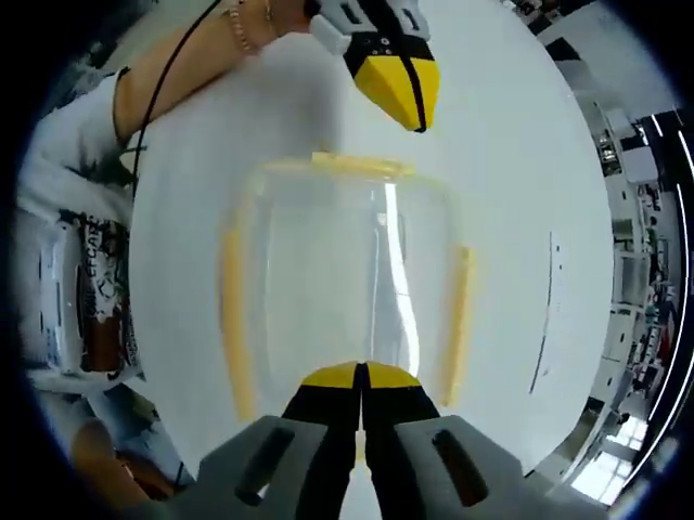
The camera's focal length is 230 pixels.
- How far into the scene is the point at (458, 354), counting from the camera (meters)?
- It's about 0.236 m away.
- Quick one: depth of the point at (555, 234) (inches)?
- Approximately 11.5 in.
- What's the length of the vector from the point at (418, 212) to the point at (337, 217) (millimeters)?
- About 81 mm.
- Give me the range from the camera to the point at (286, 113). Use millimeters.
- I'd say 189 mm.
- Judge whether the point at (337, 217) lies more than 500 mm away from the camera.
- No.
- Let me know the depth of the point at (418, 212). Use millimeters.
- Somewhere near 222 mm.
